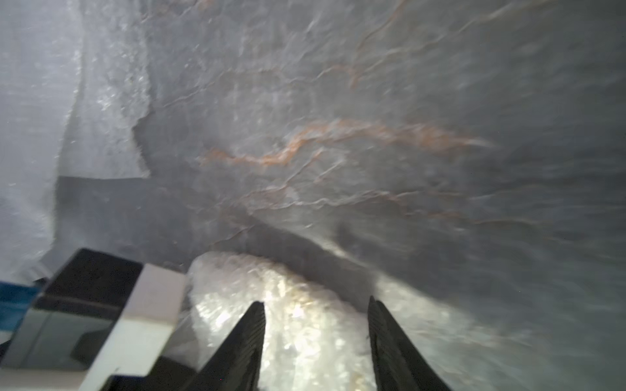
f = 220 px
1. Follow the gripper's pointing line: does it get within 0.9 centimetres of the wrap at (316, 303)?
Nope.
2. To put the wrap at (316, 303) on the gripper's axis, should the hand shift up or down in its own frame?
Down.
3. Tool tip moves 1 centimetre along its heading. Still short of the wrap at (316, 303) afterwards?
Yep.
